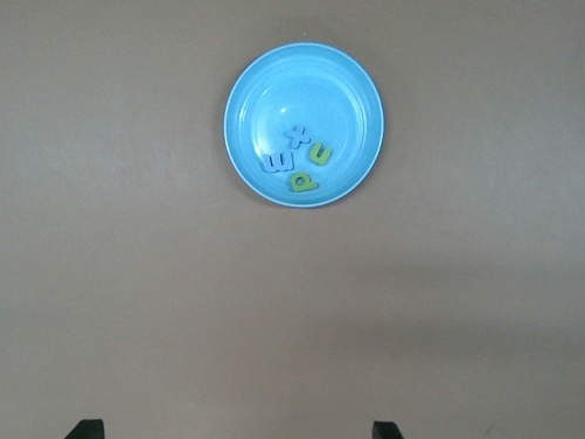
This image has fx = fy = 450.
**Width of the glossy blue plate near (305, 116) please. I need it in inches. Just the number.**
7.8

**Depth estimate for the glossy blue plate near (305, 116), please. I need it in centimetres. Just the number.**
58.1

